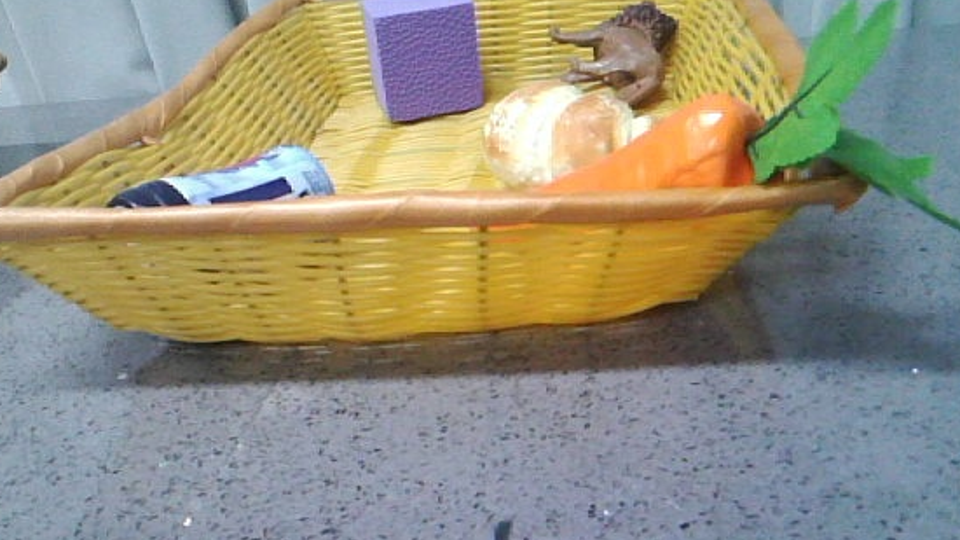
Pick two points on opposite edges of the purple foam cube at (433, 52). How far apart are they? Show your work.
Real size ≈ 6.4 cm
Opposite edges: (370, 61), (477, 46)
Size in pixels = √((477 - 370)² + (61 - 46)²) = 108 px
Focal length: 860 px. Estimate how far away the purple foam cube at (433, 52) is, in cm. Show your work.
Depth = focal length · real size / size in pixels = 860 · 6.4 / 108 = 51.0 cm
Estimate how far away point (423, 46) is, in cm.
50.5
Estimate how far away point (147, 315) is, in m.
0.308
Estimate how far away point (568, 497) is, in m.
0.234
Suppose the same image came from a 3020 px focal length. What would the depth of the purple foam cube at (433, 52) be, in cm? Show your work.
Depth = focal length · real size / size in pixels = 3020 · 6.4 / 108 = 179.0 cm
